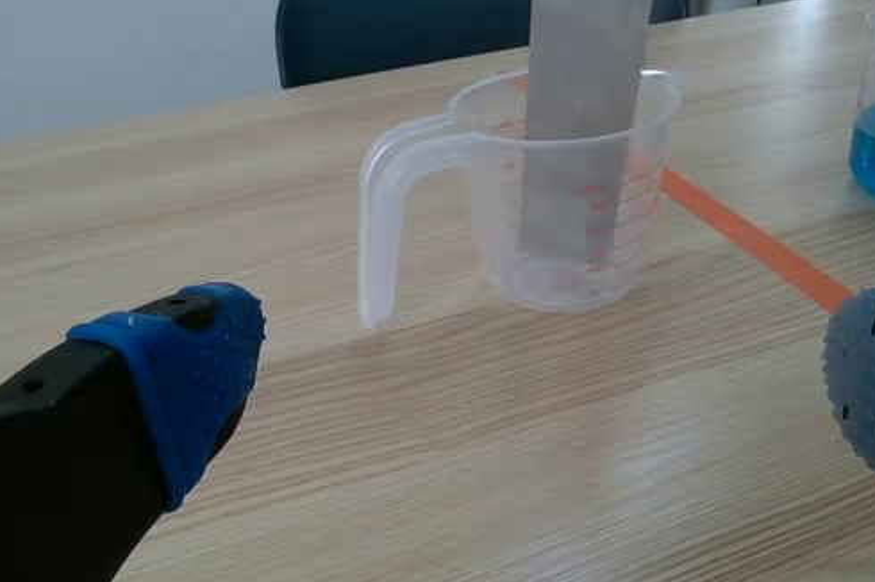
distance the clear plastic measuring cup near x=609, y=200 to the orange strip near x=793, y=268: 11.8 cm
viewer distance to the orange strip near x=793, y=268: 33.5 cm
